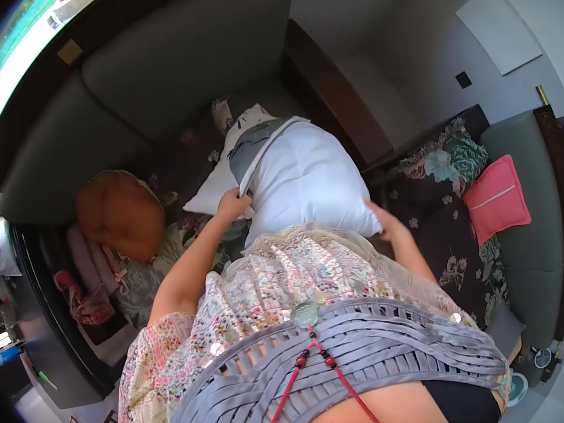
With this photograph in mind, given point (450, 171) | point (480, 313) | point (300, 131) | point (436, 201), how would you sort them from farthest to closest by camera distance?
point (480, 313) → point (436, 201) → point (450, 171) → point (300, 131)

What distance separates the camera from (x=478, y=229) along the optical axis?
0.896 metres

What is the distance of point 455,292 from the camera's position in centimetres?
91.2

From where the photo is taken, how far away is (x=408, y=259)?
41.1cm

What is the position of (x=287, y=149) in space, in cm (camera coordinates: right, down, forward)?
(1.4, -15.9, 57.3)

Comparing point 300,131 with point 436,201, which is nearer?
point 300,131

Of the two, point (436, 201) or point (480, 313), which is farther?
point (480, 313)

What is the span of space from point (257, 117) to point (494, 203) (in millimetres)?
1142

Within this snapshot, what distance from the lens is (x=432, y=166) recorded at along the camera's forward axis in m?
0.736

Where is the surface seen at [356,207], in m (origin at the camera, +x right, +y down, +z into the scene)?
(0.163, -0.009, 0.480)

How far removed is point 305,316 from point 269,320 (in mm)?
35

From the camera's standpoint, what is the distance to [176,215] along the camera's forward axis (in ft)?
2.643

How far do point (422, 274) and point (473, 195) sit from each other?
89.9cm

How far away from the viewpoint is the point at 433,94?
0.996 m

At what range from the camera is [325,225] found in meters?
0.492

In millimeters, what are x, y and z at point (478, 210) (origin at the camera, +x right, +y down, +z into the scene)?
(942, -3, 794)

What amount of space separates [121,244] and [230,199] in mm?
589

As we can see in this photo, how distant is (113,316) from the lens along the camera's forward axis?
689 mm

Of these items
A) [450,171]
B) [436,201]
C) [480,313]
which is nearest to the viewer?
[450,171]

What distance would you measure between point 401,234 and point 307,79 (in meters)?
0.655

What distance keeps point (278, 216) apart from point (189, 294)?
0.841ft

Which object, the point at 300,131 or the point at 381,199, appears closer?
the point at 300,131

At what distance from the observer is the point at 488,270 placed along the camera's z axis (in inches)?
36.64
